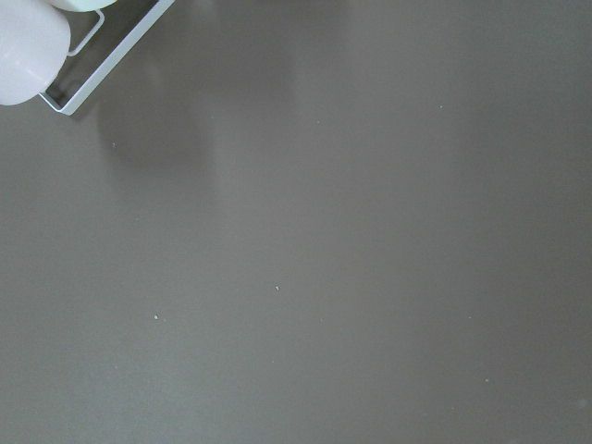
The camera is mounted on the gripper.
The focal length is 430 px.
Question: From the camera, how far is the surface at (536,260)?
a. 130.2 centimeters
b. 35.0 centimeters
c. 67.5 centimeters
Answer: b. 35.0 centimeters

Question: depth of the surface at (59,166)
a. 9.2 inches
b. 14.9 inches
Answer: b. 14.9 inches

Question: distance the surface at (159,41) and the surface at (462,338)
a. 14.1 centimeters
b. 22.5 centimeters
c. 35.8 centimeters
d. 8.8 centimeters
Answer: c. 35.8 centimeters

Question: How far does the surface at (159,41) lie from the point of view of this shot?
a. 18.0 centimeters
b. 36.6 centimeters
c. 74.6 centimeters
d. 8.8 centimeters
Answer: b. 36.6 centimeters

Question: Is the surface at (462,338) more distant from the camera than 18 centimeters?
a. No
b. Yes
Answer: b. Yes

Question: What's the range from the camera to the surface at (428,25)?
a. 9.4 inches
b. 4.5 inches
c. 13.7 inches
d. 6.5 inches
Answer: c. 13.7 inches

